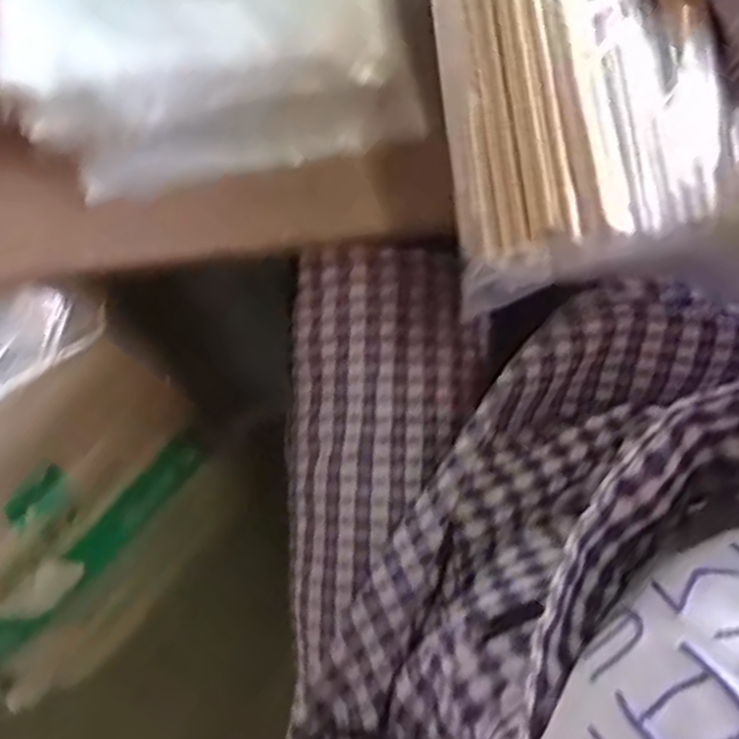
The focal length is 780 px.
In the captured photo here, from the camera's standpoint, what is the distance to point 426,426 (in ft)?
1.489

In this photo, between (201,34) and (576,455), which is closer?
(201,34)

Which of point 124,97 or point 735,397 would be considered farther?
point 124,97

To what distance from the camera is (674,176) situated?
38.7 centimetres

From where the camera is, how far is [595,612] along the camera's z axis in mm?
293

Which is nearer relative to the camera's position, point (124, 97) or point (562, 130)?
point (562, 130)

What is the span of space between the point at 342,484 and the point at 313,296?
112mm

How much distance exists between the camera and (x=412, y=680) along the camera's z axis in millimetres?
405

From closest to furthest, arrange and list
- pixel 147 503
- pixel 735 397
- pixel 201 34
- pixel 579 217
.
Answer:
pixel 735 397 < pixel 579 217 < pixel 201 34 < pixel 147 503

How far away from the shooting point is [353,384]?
1.491 feet

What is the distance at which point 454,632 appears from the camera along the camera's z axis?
403 mm

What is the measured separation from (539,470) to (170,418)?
29.6 centimetres

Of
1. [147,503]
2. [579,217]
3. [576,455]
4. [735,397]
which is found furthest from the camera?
[147,503]

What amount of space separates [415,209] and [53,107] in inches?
8.29

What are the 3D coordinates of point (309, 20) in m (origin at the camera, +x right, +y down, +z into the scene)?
(-0.033, -0.192, 0.413)

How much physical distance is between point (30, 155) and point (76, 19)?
80mm

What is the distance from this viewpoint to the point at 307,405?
0.471 m

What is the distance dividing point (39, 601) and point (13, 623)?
0.025m

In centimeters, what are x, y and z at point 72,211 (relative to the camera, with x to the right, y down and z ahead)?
(-17.0, -9.0, 42.6)

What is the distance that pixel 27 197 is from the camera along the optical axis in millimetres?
424

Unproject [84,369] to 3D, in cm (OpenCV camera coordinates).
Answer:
(-20.1, -0.1, 53.2)

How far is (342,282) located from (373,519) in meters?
0.136

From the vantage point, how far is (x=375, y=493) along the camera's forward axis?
1.460ft
